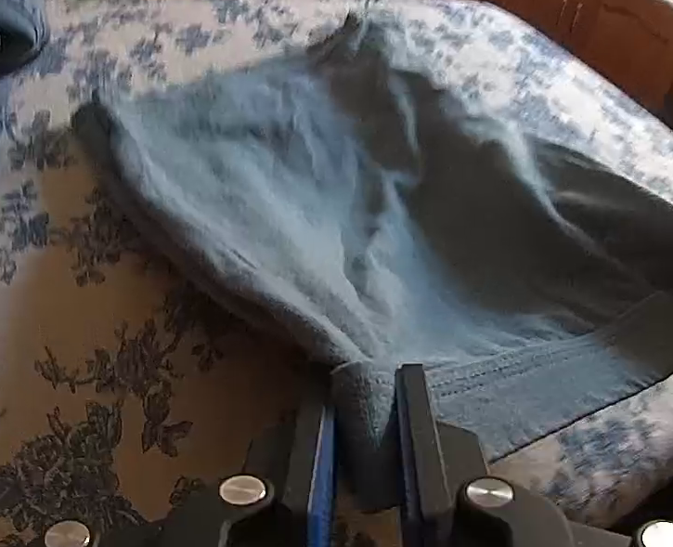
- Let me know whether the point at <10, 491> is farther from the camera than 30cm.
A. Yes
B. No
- B
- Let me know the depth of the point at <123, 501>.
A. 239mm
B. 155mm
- B
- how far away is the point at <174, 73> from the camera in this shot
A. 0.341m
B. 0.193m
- A
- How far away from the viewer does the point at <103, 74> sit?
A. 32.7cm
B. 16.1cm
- A
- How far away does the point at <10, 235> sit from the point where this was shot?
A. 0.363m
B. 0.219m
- B
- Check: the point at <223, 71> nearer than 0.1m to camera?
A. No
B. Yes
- A
